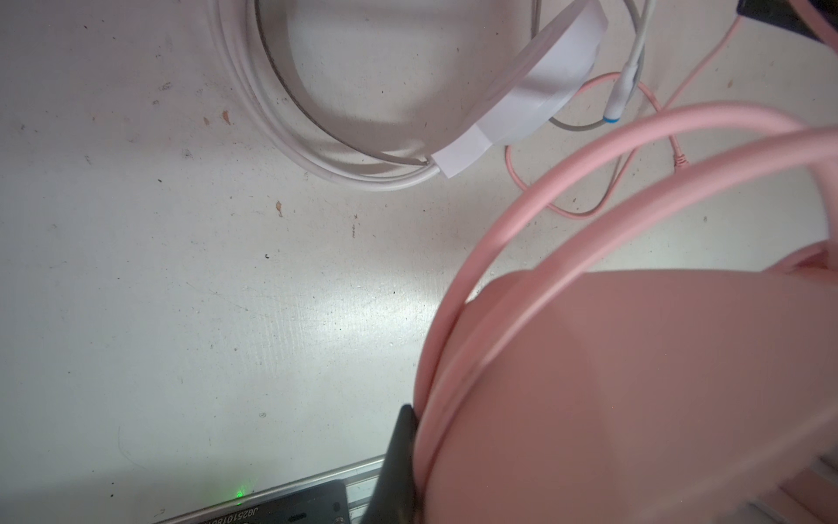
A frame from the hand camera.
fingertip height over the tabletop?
~165 mm
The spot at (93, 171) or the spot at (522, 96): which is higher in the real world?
the spot at (522, 96)
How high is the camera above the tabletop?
~241 mm
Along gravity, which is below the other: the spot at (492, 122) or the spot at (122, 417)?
the spot at (122, 417)
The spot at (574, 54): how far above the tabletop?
~95 mm
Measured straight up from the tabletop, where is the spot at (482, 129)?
~61 mm
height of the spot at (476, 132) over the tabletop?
~59 mm
